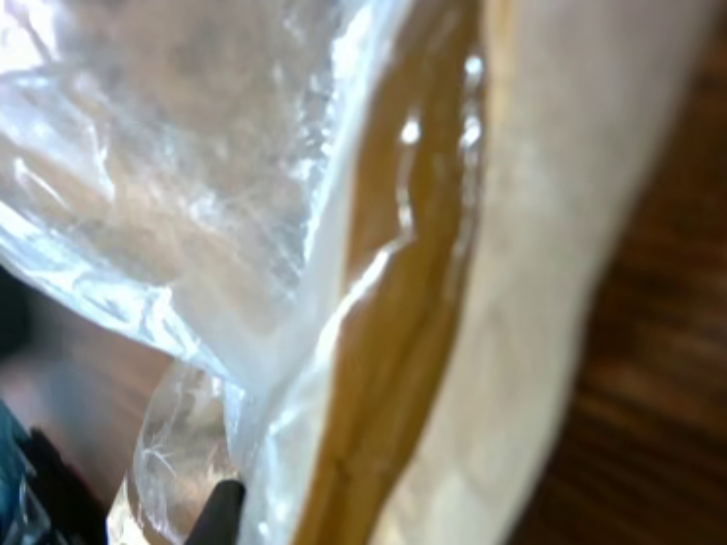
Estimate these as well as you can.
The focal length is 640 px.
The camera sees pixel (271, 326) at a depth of 92 mm.
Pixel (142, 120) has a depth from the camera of 96 mm.
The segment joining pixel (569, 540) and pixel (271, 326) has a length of 49 mm.
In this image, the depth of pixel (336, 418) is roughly 77 mm.
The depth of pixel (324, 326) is 78 mm.
